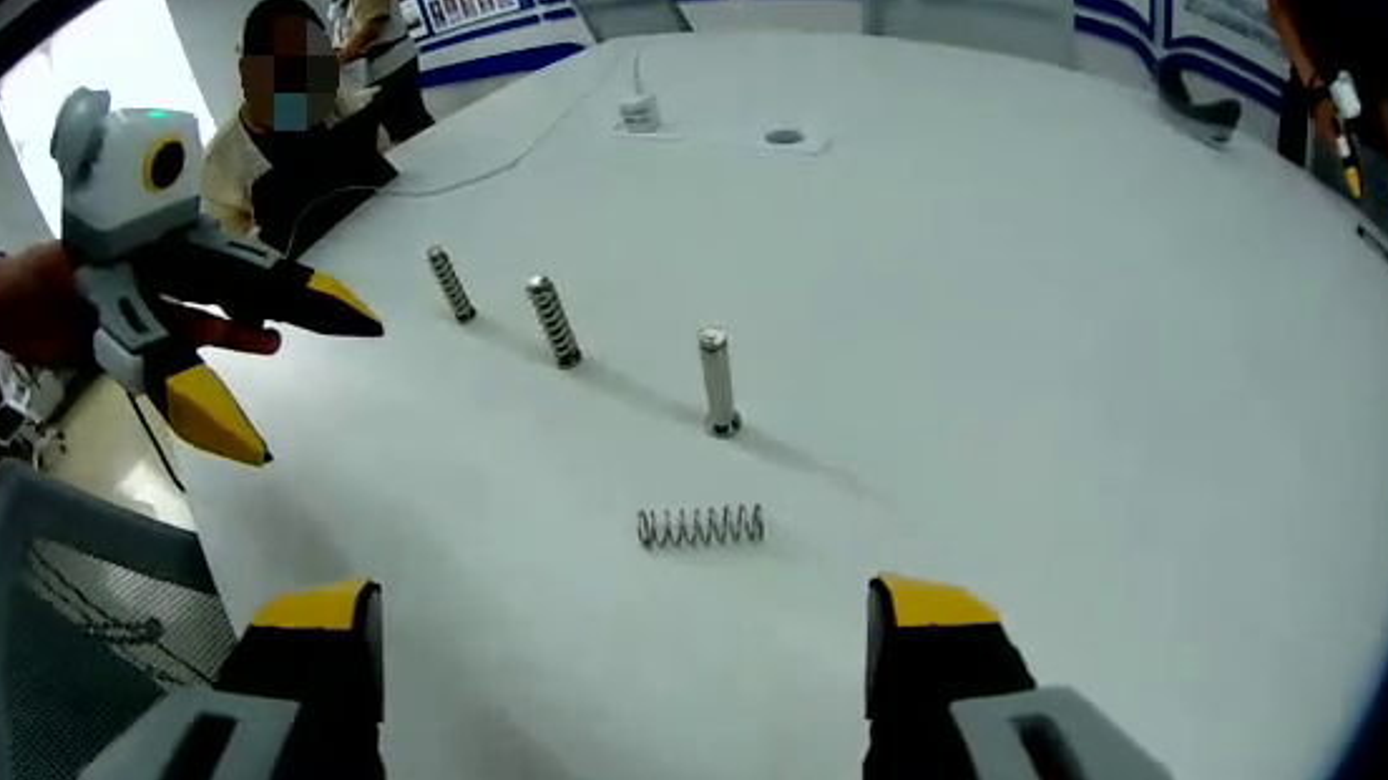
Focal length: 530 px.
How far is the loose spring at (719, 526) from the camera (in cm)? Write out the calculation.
Real size: about 5.4 cm
Edges: (636, 531), (765, 524)
Size in the image = sqrt((765 - 636)^2 + (531 - 524)^2) = 129 px
Depth = focal length * real size / size in the image = 530 * 5.4 / 129 = 22.2 cm
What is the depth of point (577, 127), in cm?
64.9
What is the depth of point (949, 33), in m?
0.73
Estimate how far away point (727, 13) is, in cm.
203.2
